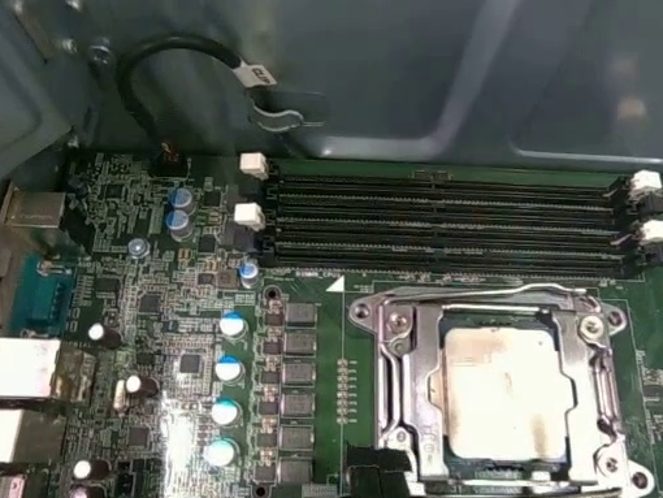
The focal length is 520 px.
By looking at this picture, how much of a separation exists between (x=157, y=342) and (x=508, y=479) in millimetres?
127

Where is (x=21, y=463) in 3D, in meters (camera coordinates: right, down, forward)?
(-0.089, 0.062, 0.146)

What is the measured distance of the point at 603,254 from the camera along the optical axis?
0.196 m

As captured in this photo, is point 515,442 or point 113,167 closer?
point 515,442

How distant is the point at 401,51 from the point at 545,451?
13.5 cm

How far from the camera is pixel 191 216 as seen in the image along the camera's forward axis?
19.8 centimetres

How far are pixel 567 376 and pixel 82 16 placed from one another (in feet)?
0.614

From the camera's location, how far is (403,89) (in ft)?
0.574

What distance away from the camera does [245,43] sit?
0.527 ft

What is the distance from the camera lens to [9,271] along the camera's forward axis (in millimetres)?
168

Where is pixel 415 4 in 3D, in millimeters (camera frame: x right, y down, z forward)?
(23, -66, 142)

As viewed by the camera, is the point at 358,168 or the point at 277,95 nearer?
the point at 277,95

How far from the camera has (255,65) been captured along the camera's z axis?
0.545ft

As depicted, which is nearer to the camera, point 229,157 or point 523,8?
point 523,8

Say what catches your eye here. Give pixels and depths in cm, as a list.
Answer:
- cpu (502,393): 17.0 cm
- metal-framed socket (388,385): 17.2 cm
- green motherboard (177,385): 17.4 cm

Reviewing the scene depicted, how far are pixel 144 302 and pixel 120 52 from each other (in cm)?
8.3

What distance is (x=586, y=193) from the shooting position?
8.01 inches

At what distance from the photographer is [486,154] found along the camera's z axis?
20.6 centimetres
